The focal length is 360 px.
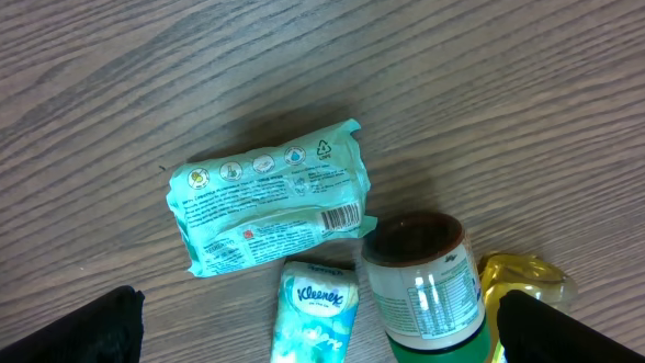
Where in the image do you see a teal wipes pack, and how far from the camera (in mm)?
(269, 213), 220 mm

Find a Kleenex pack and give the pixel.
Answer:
(316, 315)

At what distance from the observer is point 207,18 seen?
0.690ft

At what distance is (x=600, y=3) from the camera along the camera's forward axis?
0.729ft

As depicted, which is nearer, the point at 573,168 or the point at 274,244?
the point at 274,244

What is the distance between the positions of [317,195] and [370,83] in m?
0.079

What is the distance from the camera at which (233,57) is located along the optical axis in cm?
21.7

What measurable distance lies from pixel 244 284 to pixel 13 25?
210mm

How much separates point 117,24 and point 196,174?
10.0 cm

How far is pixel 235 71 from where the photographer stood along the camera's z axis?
0.219m

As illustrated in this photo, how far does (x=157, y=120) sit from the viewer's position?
224 millimetres

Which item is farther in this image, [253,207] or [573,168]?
[573,168]

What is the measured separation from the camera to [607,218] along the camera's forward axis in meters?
0.264

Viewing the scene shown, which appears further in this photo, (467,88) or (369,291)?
(369,291)

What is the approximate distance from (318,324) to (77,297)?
17.1cm

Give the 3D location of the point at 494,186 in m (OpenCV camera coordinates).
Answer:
(0.123, 0.004, 0.251)

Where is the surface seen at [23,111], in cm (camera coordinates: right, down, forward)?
(-18.1, -4.3, 21.7)

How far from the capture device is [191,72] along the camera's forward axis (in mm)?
218

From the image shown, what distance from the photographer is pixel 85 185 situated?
0.231 m

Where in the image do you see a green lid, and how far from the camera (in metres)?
[442,360], 0.207 metres
